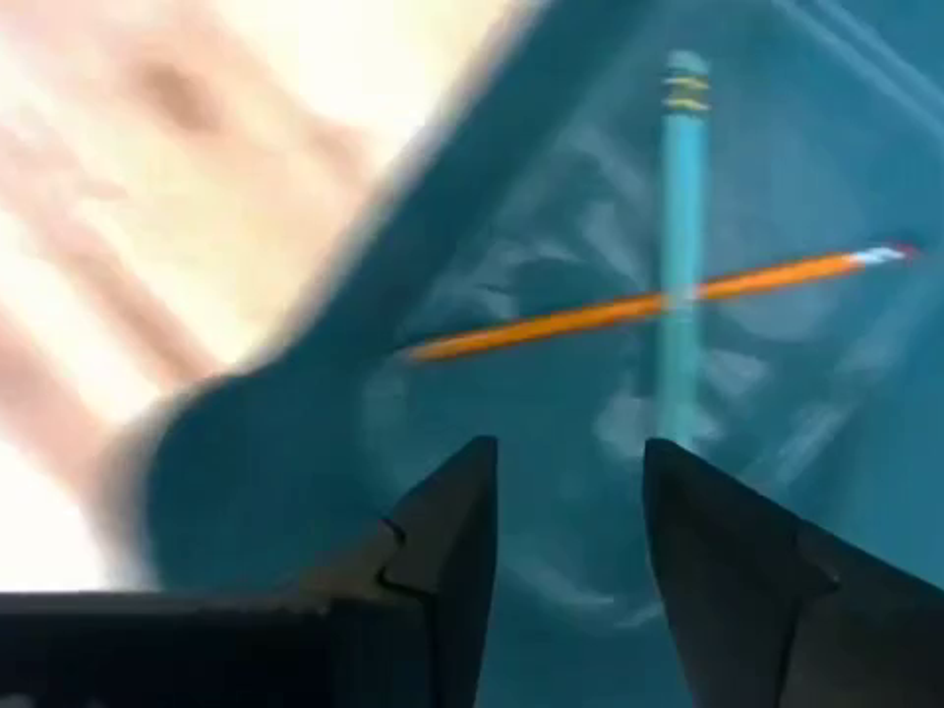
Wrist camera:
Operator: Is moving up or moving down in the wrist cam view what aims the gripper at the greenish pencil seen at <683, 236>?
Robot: up
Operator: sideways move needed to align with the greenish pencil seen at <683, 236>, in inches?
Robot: right 1.9 in
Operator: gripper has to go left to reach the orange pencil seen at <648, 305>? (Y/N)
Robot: N
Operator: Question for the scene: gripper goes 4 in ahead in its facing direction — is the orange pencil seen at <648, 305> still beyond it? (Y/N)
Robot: Y
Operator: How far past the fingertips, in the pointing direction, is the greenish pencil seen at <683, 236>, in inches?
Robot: around 5.7 in
